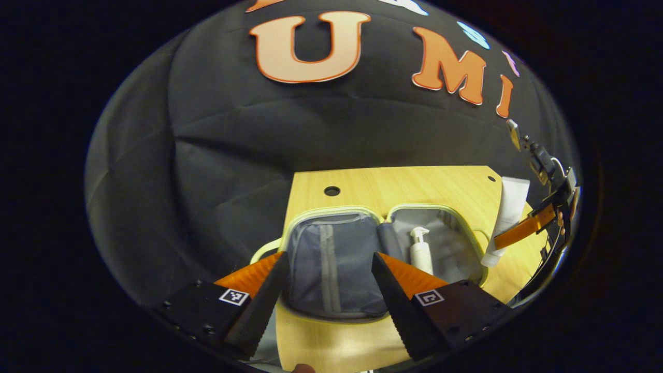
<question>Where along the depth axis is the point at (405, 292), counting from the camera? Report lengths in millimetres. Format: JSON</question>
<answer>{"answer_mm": 75}</answer>
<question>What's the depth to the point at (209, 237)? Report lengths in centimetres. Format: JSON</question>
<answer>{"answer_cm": 55.5}</answer>
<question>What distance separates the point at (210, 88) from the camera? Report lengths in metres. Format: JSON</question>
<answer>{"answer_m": 0.302}</answer>
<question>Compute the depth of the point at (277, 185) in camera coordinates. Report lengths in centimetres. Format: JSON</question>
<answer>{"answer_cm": 65.1}</answer>
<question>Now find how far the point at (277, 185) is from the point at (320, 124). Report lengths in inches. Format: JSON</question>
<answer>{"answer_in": 13.1}</answer>
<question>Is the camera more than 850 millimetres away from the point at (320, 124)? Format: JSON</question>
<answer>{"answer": false}</answer>
